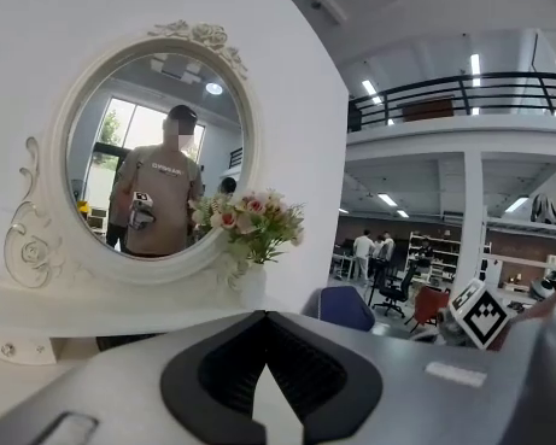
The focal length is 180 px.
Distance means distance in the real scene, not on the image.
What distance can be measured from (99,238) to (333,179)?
94.6cm

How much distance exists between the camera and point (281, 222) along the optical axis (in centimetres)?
43.4

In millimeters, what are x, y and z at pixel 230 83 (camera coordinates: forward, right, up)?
(444, -128, 404)

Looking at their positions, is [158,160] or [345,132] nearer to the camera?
[158,160]

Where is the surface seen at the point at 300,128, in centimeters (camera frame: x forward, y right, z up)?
(67.1, 9.4, 36.8)

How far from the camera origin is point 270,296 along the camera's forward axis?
644 mm

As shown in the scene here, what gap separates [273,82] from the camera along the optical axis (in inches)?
21.37

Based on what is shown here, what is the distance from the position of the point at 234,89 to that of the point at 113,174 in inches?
15.58

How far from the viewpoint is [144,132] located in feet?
1.093

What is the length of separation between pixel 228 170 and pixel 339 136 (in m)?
0.730

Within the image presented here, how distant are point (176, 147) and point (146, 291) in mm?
353

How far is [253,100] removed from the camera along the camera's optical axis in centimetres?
48.1

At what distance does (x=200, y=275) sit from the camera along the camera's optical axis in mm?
432

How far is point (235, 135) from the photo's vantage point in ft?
1.616

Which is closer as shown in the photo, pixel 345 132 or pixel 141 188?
pixel 141 188

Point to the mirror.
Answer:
(158, 151)

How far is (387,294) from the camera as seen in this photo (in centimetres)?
327.7

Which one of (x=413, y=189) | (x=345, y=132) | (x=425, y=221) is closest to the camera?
(x=345, y=132)
